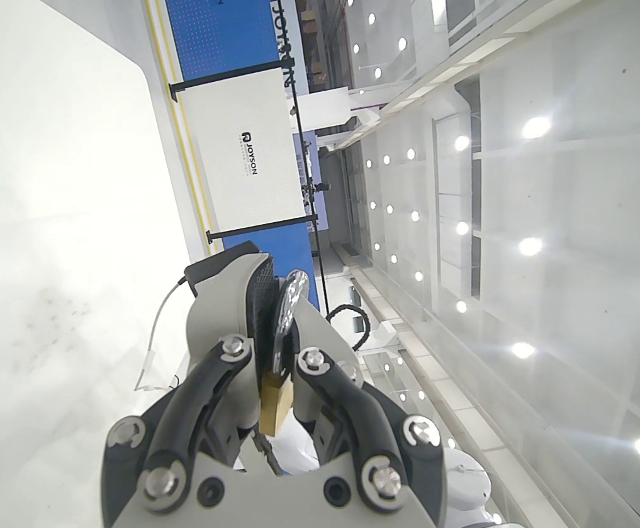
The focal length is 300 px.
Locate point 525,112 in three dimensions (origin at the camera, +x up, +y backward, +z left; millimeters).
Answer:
(2333, -4976, -3167)

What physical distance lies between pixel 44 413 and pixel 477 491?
2.128ft

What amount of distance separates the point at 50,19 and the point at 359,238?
9132 millimetres

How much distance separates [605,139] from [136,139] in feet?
18.114

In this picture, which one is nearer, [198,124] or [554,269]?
[198,124]

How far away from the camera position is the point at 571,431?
16.236ft

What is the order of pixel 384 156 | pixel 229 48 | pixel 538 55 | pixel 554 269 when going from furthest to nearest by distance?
pixel 384 156 → pixel 554 269 → pixel 538 55 → pixel 229 48

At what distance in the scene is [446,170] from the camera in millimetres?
6868

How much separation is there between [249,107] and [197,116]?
512 mm

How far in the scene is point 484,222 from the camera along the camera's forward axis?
6.204m

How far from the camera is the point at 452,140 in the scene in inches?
259.05

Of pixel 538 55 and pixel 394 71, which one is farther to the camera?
pixel 394 71

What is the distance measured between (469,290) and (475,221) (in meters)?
1.503

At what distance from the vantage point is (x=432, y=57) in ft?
19.252

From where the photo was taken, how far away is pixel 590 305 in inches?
184.35

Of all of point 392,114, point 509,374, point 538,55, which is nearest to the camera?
point 538,55

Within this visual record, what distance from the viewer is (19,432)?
0.212 metres

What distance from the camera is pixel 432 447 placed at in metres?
0.076

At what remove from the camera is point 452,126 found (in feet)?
21.290

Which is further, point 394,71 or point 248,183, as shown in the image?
point 394,71

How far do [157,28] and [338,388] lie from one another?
3.508 m

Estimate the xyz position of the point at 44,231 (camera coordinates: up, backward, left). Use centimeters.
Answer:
(3.6, -28.0, 29.0)

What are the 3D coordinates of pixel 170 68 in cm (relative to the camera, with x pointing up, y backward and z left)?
(181.0, -266.3, 136.4)
